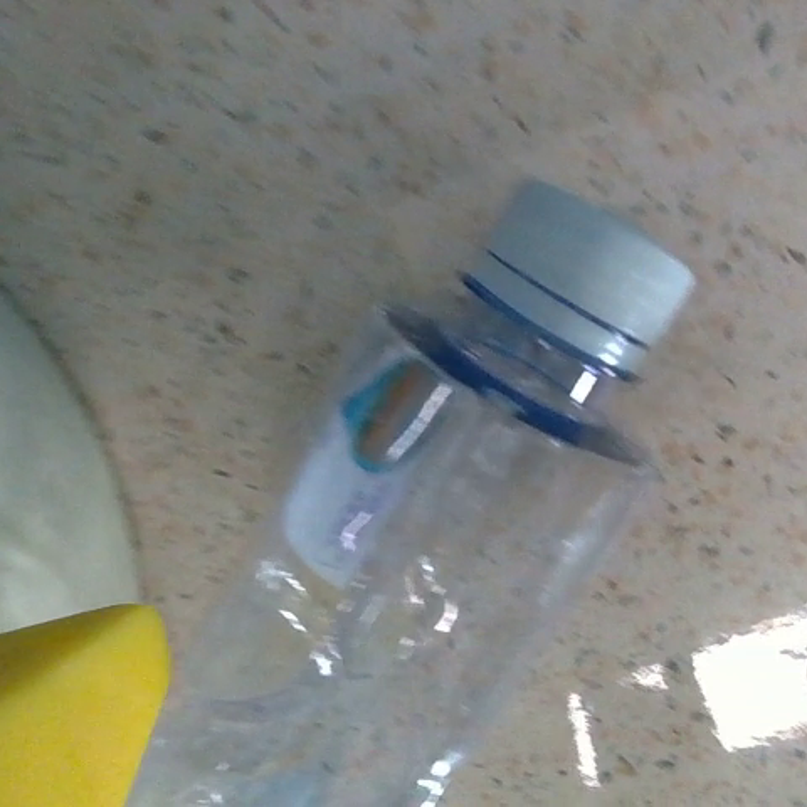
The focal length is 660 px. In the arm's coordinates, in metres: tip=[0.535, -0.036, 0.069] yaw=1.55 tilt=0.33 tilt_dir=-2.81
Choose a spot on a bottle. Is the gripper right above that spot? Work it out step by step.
Bottle: pixel (468, 479)
Going straight down, the gripper lands at: (514, 519)
Offset right in the image ≈ -0.010 m
Offset up in the image ≈ 0.009 m
Image right, in the arm's axes = (cos(yaw), sin(yaw)) = (cos(1.55), sin(1.55)) = (0.021, 1.000)
Image up, in the arm's axes = (-sin(yaw), cos(yaw)) = (-1.000, 0.021)
Move = offset right × image right + offset up × image up = -0.010 × (0.021, 1.000) + 0.009 × (-1.000, 0.021) = (-0.009, -0.010) m
Goal = tip + move = (0.535, -0.036) + (-0.009, -0.010) = (0.526, -0.046) m
Distance to move = √((-0.009)² + (-0.010)²) = 0.013 m
Lined up (within 0.02 m)? 0.013 < 0.02, so yes
